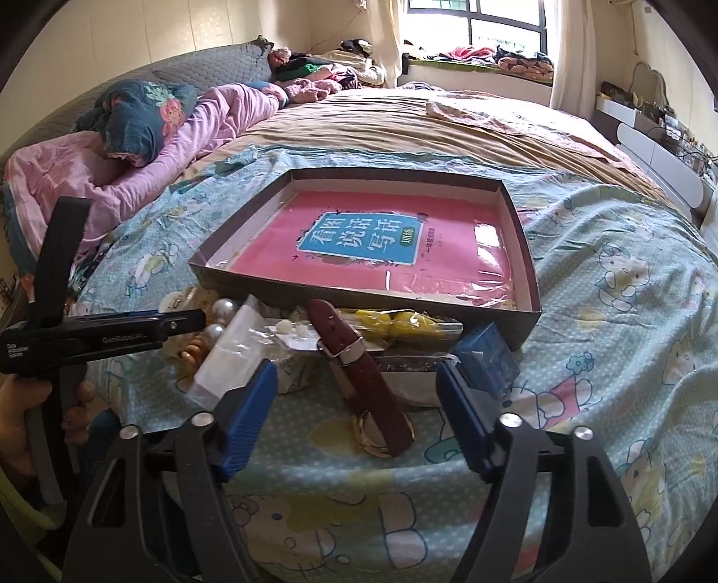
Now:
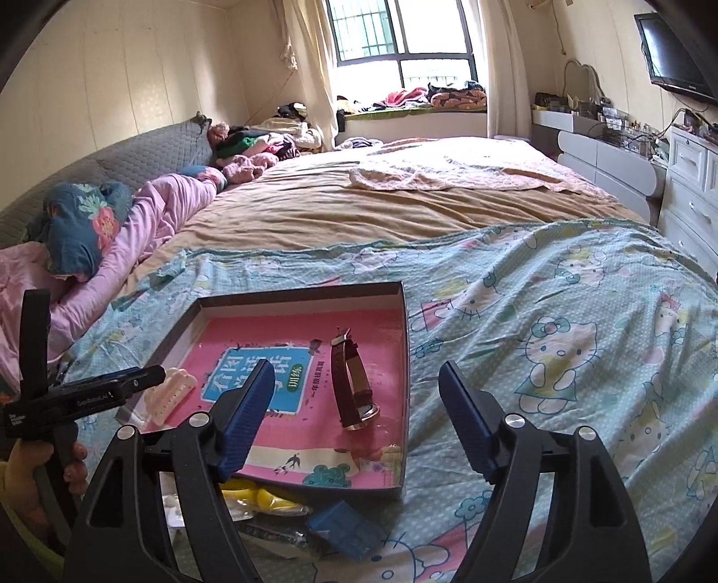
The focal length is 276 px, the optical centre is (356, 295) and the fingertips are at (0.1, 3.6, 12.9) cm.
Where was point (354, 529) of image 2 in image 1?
[499, 357]
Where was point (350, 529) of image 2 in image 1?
[496, 356]
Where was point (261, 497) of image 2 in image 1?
[404, 317]
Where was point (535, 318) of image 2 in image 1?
[604, 240]
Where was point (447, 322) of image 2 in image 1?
[539, 221]
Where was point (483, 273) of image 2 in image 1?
[561, 198]
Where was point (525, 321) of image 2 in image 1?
[597, 239]
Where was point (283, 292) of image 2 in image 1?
[389, 170]
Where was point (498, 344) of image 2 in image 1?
[581, 246]
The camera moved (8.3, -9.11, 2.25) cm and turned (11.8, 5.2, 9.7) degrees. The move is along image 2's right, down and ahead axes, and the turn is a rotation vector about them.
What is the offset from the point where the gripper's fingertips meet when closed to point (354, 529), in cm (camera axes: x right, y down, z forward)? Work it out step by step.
Match in image 1: (499, 357)
Lens distortion: too large to triangulate
Depth by eye ≈ 12.4 cm
Right of the camera ≈ -0.1 cm
Down from the camera ≈ 14.4 cm
From the fingertips = (right, down, depth) − fingertips = (-0.1, 14.4, 12.4) − (0.1, 3.6, 12.9) = (-0.2, 10.8, -0.5) cm
Is that point where the fingertips would close? no
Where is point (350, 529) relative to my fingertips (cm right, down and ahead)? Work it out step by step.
Match in image 1: (496, 356)
Lens distortion: too large to triangulate
Depth by eye ≈ 12.4 cm
Right of the camera ≈ -0.4 cm
Down from the camera ≈ 14.4 cm
From the fingertips = (right, down, depth) − fingertips = (-0.4, 14.4, 12.4) − (0.1, 3.6, 12.9) = (-0.5, 10.8, -0.5) cm
Is that point where the fingertips would close? no
